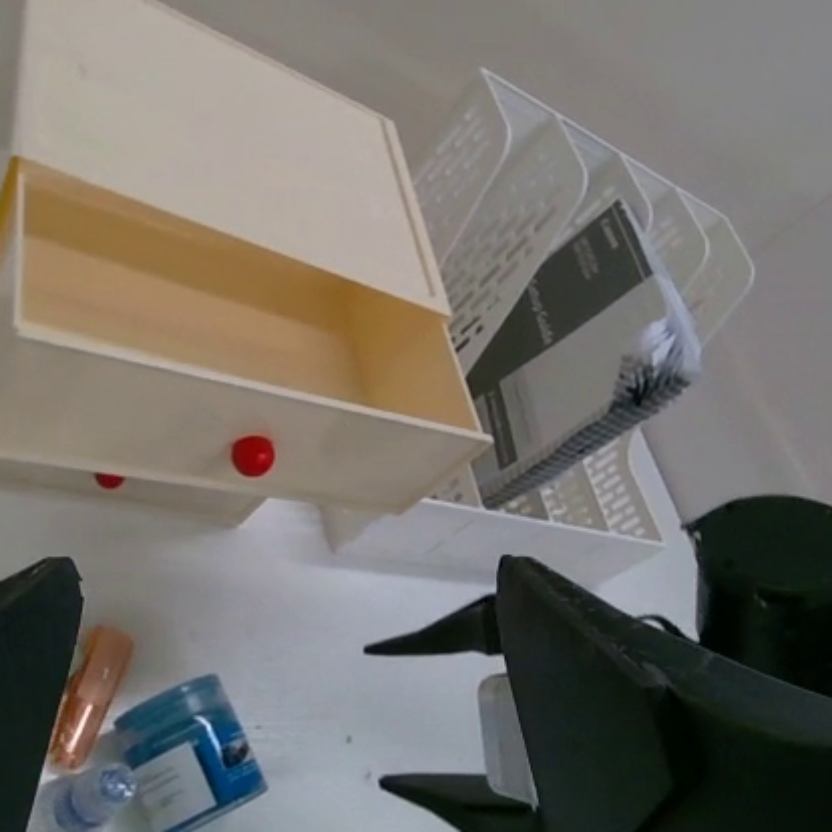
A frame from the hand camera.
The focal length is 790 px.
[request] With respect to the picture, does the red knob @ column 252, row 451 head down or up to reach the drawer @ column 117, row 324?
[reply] up
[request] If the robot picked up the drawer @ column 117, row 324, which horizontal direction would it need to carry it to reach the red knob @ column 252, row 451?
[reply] right
